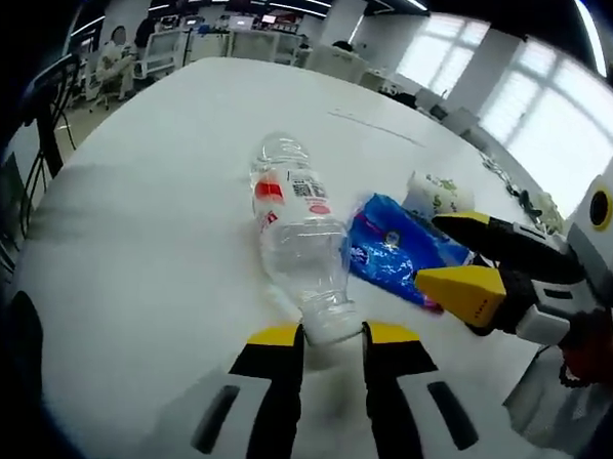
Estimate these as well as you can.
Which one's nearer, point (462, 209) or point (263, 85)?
Point (462, 209)

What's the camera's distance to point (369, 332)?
9.0 cm

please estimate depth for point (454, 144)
76.6 cm

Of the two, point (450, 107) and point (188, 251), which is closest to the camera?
Point (188, 251)

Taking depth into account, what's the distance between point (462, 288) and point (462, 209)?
16.9 cm

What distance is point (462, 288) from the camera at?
8.0 cm

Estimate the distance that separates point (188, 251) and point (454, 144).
105.9 cm

